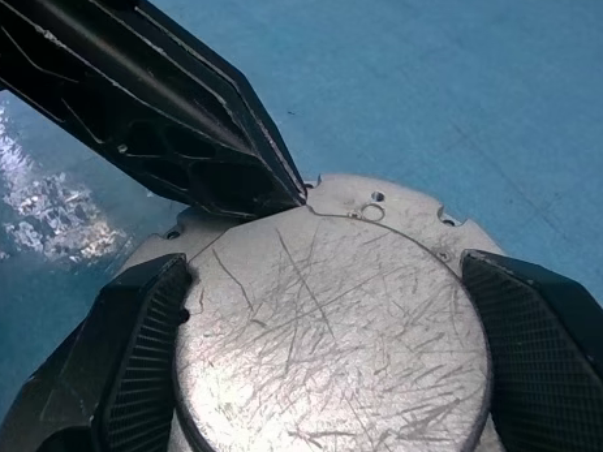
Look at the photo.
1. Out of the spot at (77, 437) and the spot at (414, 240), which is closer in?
The spot at (77, 437)
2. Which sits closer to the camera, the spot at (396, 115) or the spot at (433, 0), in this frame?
The spot at (396, 115)
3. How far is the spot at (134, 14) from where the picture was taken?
About 3.7 inches
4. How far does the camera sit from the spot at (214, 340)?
About 3.5 inches
